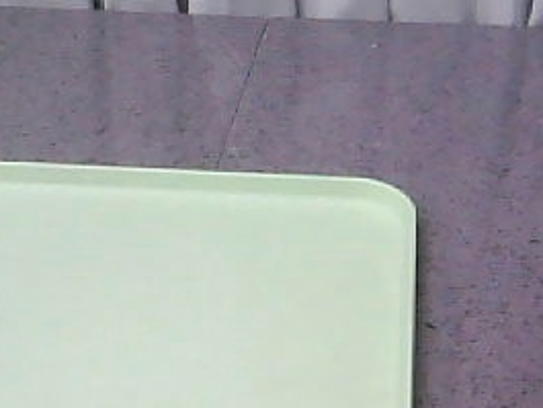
Which one is closer up, point (89,195) or point (68,76)?
Point (89,195).
Which is farther from the spot the photo was taken from, point (101,298) or point (335,107)?
Point (335,107).
How far into the scene is point (78,132), counting from the camera?
About 62.1 centimeters.
What's the depth to point (199,66)?
About 69.5 centimeters.
Give the 3D distance separating point (68,76) and point (89,195).
About 15.9 centimeters.
From the camera, how far is point (7,50)?
About 72.2 centimeters.
For the log: distance between point (78,132) and point (335,107)?
About 15.6 centimeters.
